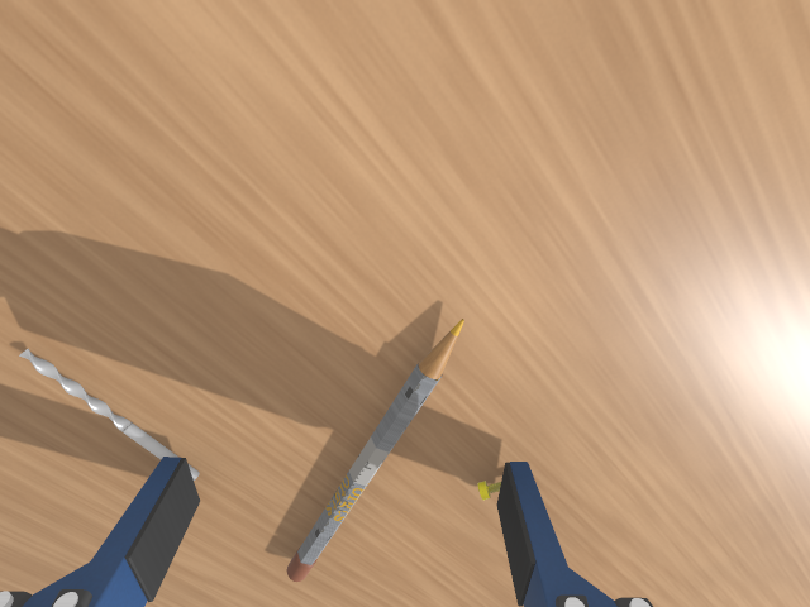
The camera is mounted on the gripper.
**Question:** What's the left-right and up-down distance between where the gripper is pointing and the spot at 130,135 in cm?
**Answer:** left by 4.1, then up by 10.7

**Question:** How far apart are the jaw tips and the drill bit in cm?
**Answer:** 7.8

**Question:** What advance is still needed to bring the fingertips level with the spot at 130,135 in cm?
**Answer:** 0.6

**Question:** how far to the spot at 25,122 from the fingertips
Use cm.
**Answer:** 12.6

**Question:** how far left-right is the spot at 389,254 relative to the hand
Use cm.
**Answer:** right by 1.5

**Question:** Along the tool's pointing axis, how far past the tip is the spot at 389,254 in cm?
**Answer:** 0.6

